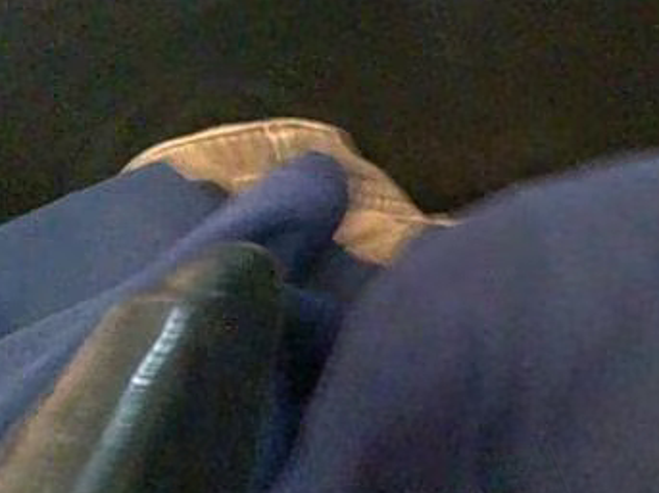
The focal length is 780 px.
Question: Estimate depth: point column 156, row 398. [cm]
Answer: 6.8 centimetres

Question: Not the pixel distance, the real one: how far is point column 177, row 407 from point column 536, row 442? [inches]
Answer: 2.4 inches

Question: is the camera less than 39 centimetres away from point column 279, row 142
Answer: yes

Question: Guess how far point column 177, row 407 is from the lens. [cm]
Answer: 6.9 centimetres

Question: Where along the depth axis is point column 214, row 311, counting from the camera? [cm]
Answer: 7.6 centimetres

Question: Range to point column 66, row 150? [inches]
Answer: 11.1 inches

